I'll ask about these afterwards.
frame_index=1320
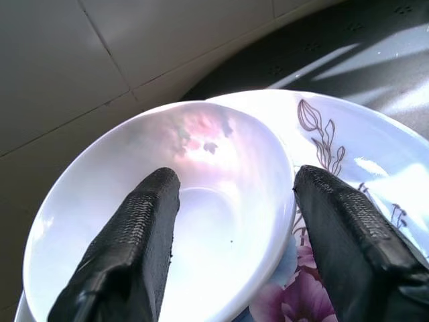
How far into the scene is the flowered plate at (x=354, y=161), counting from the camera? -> 14.4 cm
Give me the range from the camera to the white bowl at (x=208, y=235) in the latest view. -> 15.8 cm
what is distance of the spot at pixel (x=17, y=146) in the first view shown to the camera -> 29.6 cm
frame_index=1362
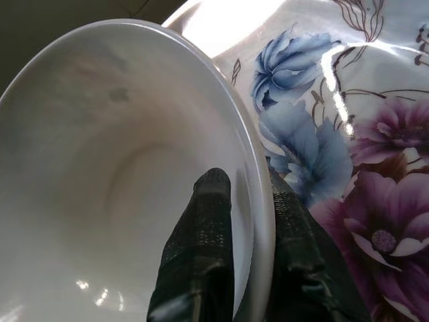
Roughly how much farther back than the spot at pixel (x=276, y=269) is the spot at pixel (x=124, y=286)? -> 8.2 cm
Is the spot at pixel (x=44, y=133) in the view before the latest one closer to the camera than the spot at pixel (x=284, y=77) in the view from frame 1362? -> no
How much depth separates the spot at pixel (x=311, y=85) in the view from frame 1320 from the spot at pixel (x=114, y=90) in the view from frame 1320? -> 4.1 cm
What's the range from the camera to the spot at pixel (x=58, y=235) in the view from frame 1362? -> 14.7 cm
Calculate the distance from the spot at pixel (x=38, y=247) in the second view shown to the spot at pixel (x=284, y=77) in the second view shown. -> 16.0 cm
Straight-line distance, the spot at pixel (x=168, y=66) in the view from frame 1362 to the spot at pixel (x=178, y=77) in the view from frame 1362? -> 0.5 cm
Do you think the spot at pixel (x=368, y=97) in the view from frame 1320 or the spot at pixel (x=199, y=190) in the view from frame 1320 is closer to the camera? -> the spot at pixel (x=199, y=190) in the view from frame 1320
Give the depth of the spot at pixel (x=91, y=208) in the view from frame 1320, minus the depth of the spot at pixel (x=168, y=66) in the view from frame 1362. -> 5.4 cm
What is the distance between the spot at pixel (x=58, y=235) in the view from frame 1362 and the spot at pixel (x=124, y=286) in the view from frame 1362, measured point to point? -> 4.5 cm
